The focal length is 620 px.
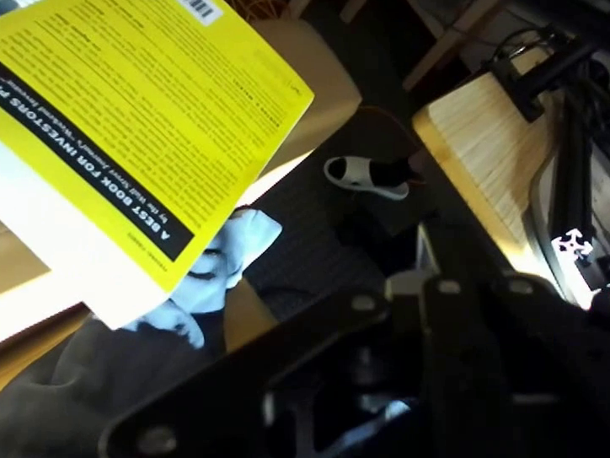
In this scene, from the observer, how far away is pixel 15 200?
0.869 ft

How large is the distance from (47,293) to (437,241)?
33.1 cm

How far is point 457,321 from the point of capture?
11.0 cm

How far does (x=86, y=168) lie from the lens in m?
0.273

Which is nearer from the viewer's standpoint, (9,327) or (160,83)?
(160,83)

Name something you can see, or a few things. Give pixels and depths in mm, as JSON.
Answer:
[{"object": "thick yellow book", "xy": [127, 119], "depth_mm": 302}]

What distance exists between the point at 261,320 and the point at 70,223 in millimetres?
418

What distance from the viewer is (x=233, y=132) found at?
1.142 ft

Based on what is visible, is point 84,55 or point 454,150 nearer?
point 84,55

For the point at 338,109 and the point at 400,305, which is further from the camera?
the point at 338,109

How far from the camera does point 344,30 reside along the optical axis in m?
2.233

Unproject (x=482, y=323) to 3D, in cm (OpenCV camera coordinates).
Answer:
(3.1, 1.7, 10.8)

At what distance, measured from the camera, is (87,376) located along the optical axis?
489 mm

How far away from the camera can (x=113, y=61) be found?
0.314 meters

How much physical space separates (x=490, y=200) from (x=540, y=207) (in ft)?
0.237

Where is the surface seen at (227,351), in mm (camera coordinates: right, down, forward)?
(-72, 114, 591)

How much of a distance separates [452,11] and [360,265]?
120.4cm

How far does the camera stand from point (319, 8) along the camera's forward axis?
219.2 cm
